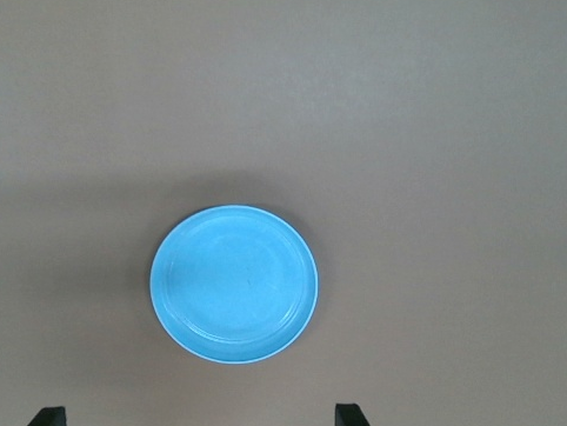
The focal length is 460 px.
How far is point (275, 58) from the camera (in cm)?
49.6
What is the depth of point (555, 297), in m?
0.55
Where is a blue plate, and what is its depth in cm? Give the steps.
Location: (234, 285)
Opposite edges: (149, 284), (318, 284)
Apparent size = 318 − 149 = 169 px
Physical size ≈ 19.9 cm
Distance from the camera = focal length × physical size / apparent size = 460 × 19.9 / 169 = 54.2 cm
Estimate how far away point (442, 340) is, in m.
0.57
